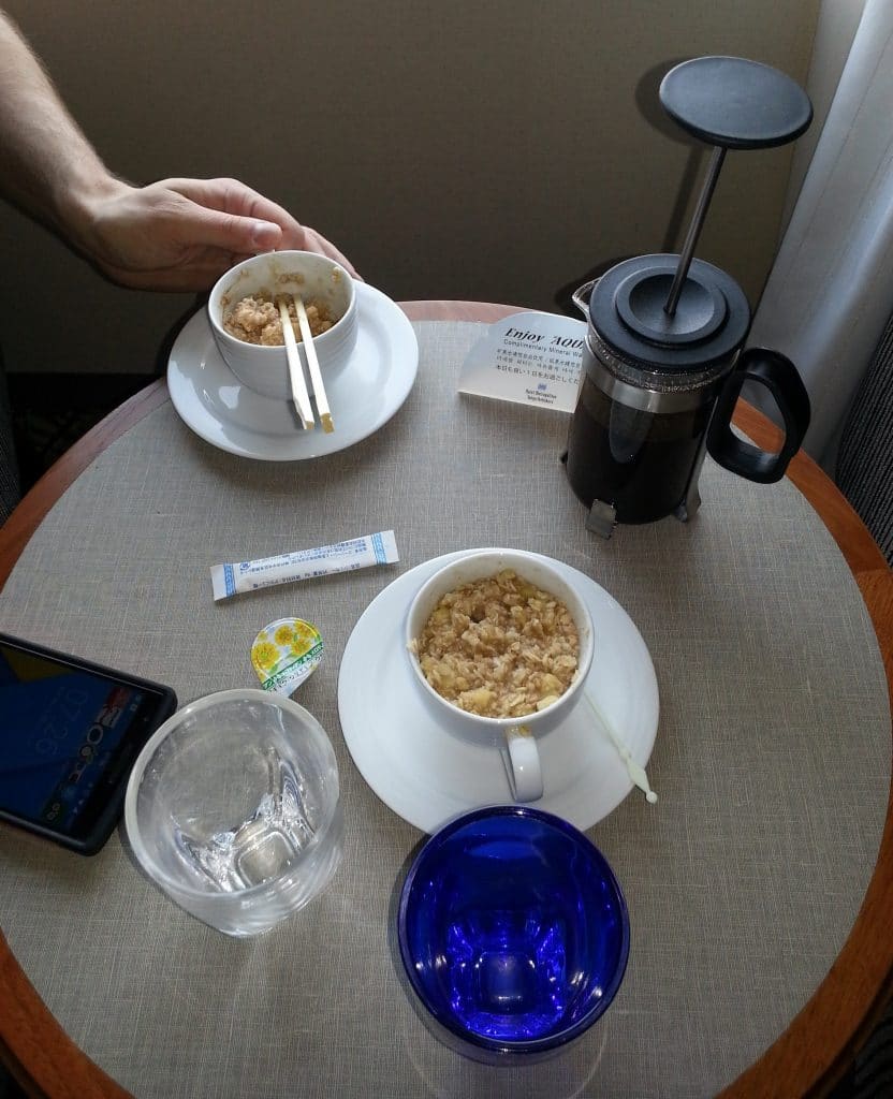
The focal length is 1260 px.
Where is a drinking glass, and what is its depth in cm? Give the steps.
Location: (236, 810)
Edge pixels: (234, 691), (238, 935)
Span in pixels = √((238 − 234)² + (935 − 691)²) = 244 px
Actual span ≈ 11.0 cm
Distance = focal length × actual span / span in pixels = 1260 × 11.0 / 244 = 56.8 cm
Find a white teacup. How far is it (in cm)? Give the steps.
Location: (514, 728)
Edge pixels: (485, 550), (531, 800)
Span in pixels = √((531 − 485)² + (800 − 550)²) = 254 px
Actual span ≈ 11.0 cm
Distance = focal length × actual span / span in pixels = 1260 × 11.0 / 254 = 54.6 cm
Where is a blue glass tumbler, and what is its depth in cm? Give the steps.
Location: (512, 933)
Edge pixels: (501, 806), (524, 1060)
Span in pixels = √((524 − 501)² + (1060 − 806)²) = 255 px
Actual span ≈ 10.8 cm
Distance = focal length × actual span / span in pixels = 1260 × 10.8 / 255 = 53.4 cm
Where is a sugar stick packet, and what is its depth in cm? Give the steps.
Location: (304, 563)
Edge pixels: (211, 584), (396, 544)
Span in pixels = √((396 − 211)² + (584 − 544)²) = 189 px
Actual span ≈ 9.8 cm
Distance = focal length × actual span / span in pixels = 1260 × 9.8 / 189 = 65.3 cm
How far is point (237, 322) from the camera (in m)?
0.691
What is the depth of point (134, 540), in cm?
67.0
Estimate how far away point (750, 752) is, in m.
0.596
